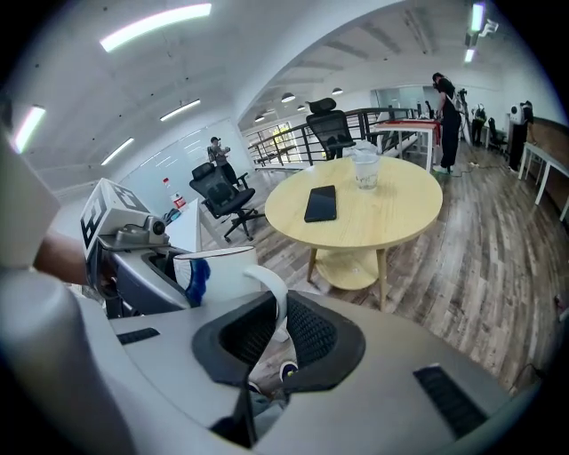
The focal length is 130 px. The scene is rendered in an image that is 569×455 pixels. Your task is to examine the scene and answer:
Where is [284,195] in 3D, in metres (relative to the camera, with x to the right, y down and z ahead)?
(0.005, -0.108, 0.497)

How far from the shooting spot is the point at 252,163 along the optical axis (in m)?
5.349

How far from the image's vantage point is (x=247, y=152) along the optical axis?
5.099 meters

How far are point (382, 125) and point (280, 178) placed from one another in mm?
2513

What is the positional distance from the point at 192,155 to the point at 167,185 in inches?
196.56

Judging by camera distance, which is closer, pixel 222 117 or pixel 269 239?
pixel 269 239

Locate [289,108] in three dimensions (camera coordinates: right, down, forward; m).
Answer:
(0.309, -5.296, 5.013)

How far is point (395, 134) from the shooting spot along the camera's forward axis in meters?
2.311

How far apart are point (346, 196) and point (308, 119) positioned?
1189 millimetres

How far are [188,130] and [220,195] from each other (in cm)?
442.1

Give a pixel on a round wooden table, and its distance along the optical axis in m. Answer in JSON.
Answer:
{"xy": [356, 208], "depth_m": 0.299}

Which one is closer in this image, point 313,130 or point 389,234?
point 389,234

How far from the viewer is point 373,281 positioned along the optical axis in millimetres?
540

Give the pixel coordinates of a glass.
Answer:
[365,167]

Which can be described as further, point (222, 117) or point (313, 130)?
point (222, 117)

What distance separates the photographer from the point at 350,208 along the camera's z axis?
30.7cm

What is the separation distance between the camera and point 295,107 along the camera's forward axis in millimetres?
5077

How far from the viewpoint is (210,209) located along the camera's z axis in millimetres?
1622

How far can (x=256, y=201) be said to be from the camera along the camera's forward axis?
2657 millimetres

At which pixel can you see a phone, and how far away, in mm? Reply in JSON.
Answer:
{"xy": [322, 203], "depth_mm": 351}
